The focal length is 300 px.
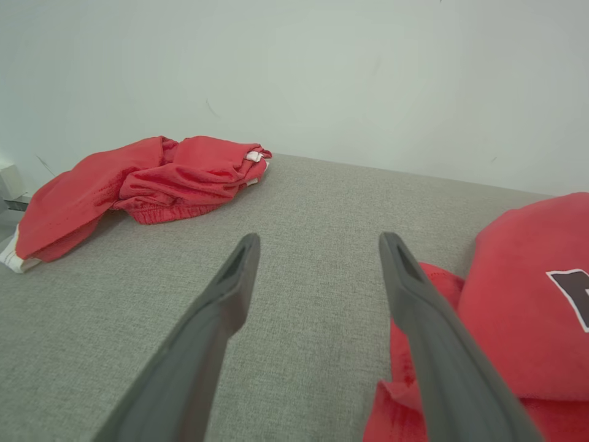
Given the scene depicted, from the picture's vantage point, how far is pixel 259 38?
1.843 ft

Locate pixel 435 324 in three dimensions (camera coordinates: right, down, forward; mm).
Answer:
(34, 25, 68)

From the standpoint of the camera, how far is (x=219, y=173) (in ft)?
0.982

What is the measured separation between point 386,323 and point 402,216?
5.78 inches

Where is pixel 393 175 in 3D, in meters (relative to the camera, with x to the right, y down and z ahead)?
(0.150, -0.068, 0.439)

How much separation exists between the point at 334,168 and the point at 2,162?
888mm

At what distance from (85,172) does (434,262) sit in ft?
1.124

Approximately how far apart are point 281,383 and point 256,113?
55.9 cm

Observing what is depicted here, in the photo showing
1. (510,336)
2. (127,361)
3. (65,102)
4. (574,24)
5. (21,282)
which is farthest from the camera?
(65,102)

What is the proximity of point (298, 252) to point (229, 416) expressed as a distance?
13.7cm

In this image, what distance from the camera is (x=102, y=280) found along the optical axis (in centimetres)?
23.6

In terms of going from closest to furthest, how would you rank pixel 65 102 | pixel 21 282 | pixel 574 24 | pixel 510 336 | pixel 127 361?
pixel 510 336 < pixel 127 361 < pixel 21 282 < pixel 574 24 < pixel 65 102

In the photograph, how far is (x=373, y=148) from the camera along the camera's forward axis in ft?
2.015

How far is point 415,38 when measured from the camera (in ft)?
1.673

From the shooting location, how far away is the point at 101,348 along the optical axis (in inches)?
7.54

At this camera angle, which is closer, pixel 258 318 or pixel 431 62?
pixel 258 318

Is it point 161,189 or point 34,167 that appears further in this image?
point 34,167

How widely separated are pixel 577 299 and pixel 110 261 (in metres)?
0.347

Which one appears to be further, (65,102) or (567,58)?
(65,102)

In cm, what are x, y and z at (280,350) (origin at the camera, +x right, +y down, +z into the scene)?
(-0.9, 8.5, 19.1)

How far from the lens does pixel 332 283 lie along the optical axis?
0.769 feet

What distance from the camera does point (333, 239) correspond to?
280 mm

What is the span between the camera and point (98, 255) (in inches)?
10.20
